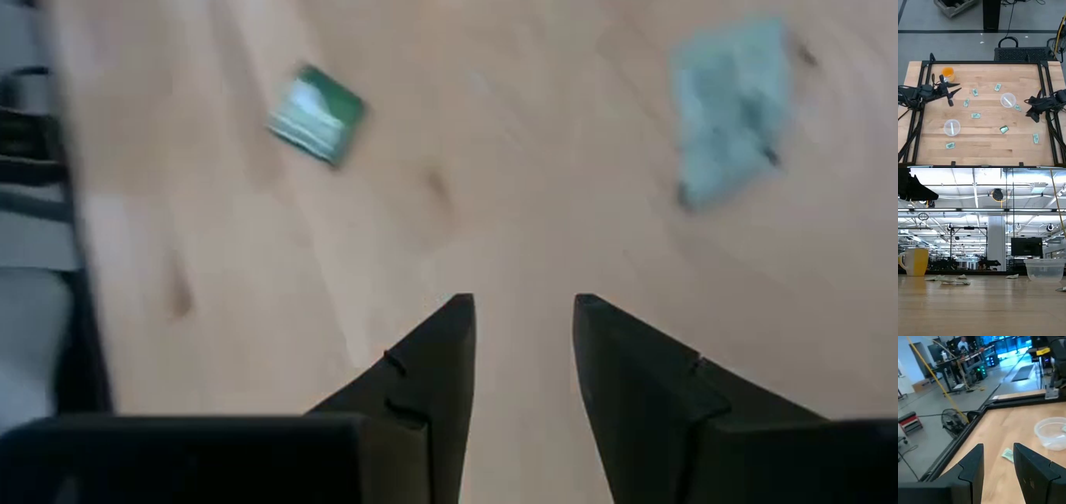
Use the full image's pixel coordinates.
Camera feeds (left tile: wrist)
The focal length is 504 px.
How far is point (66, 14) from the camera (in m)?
0.37
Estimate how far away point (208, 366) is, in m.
0.27
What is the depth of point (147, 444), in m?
0.04
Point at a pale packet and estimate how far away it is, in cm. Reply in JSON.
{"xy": [732, 93], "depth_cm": 15.2}
